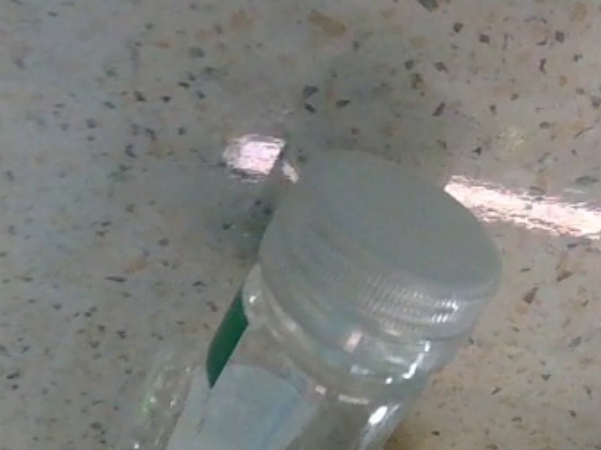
Distance of pixel (210, 334) from the lens? Use centimeters. Round it. Number only.
Answer: 18
How far is pixel (2, 38) located from pixel (210, 334)? Use centimeters. Round it. Number only.
Answer: 9
Depth to pixel (198, 31), please. Use centimeters. Round it. Number only.
Answer: 14
Is pixel (65, 398) less than 9.5 centimeters from the camera? (yes/no)
Answer: no
How much more depth does pixel (169, 350) have than pixel (214, 409)? Use centimeters. Round it. Number only.
Answer: 5
Pixel (182, 282) further away than pixel (2, 38)? (yes/no)
Answer: yes
